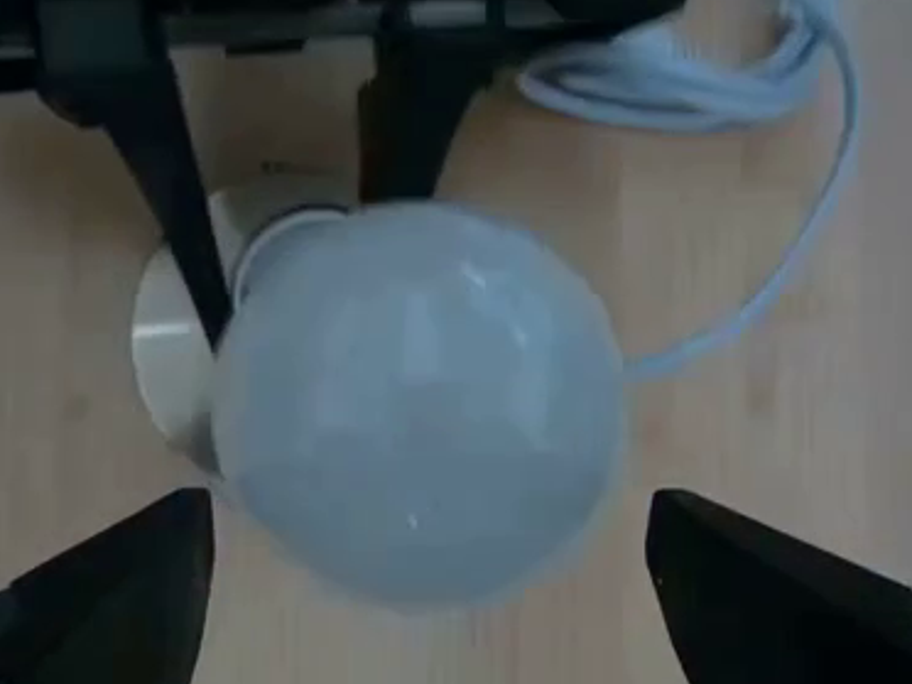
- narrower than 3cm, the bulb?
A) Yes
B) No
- B) No
